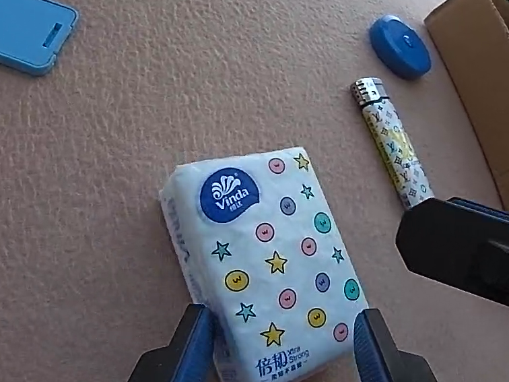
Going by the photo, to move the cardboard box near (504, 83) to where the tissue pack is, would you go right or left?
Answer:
left
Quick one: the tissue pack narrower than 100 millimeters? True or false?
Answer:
true
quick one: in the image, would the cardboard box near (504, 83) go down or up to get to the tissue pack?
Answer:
down
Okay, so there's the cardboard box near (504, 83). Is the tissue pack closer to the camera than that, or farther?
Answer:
closer
